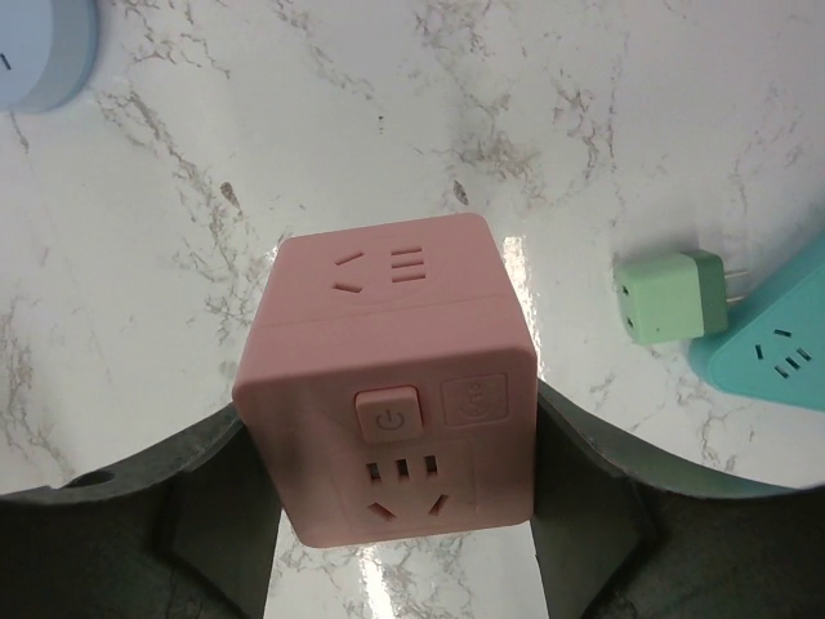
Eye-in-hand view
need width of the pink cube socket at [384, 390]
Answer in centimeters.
5.8 cm

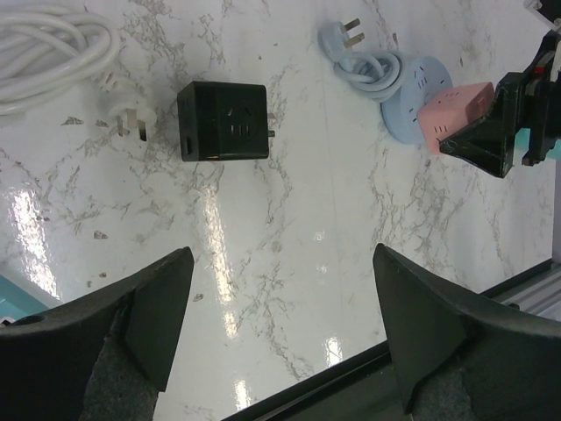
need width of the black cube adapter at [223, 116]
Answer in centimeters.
7.4 cm

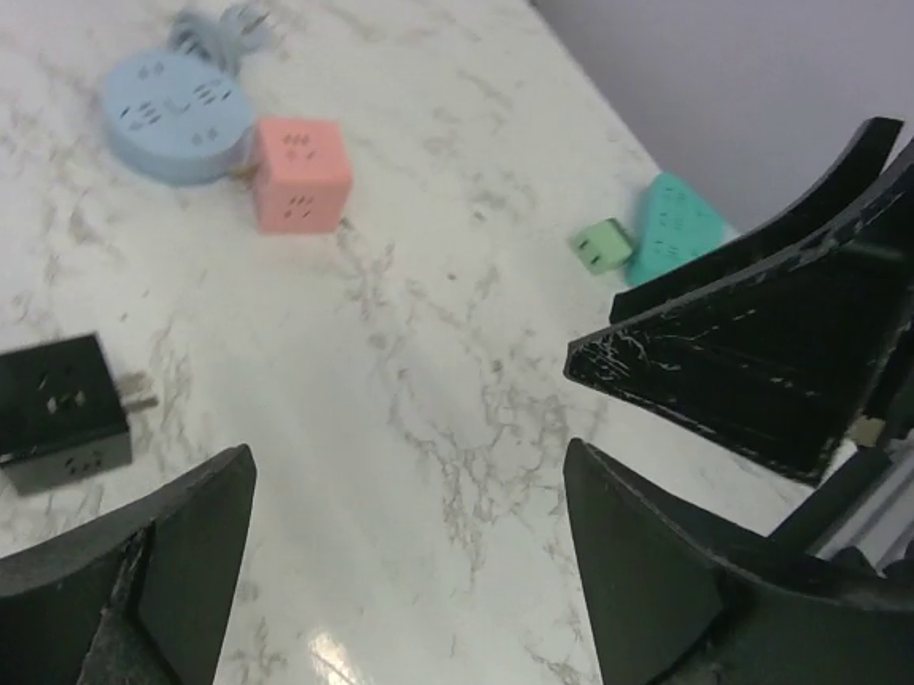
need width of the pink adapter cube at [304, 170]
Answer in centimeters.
6.8 cm

